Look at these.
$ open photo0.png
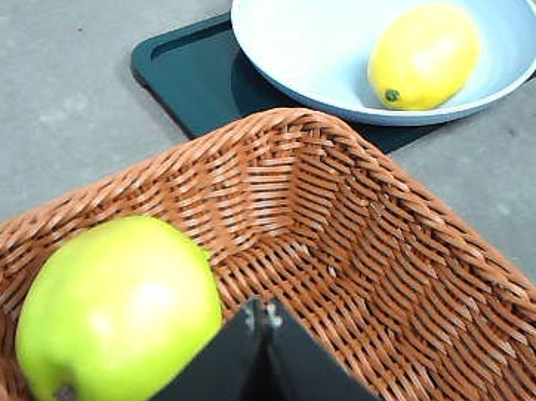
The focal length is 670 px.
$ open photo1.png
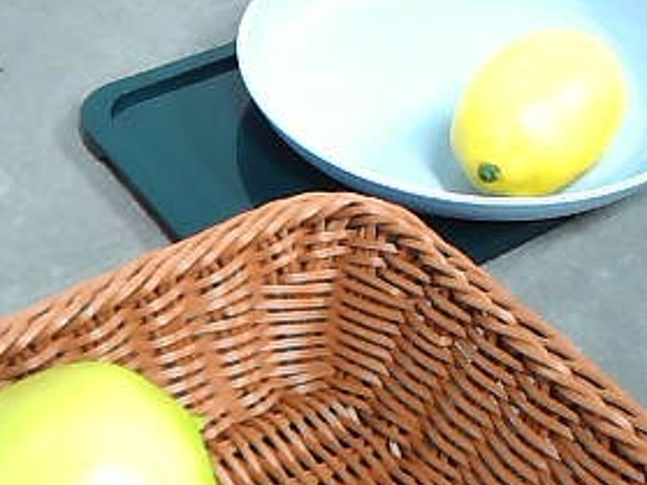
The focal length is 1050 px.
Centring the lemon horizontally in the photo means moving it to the left.
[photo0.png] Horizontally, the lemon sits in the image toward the right.
